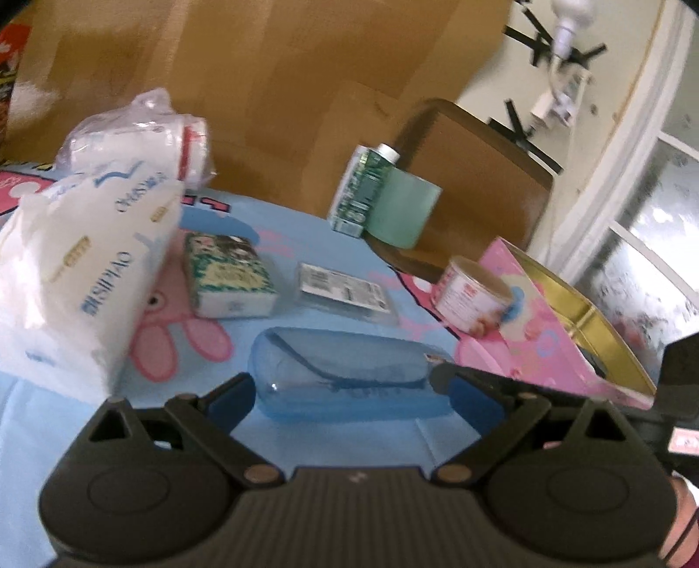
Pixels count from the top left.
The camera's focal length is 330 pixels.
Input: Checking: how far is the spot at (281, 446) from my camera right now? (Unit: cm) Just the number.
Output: 14.6
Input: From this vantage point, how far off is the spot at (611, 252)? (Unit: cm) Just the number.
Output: 55.2
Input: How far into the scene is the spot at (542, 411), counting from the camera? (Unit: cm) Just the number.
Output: 7.9
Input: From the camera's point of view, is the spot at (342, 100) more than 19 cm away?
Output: yes
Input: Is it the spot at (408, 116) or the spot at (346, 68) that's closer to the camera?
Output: spot at (346, 68)
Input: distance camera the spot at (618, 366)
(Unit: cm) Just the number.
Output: 42.6
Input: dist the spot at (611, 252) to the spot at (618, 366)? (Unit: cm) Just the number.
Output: 27.5
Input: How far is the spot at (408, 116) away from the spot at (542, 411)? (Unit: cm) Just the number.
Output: 44.7
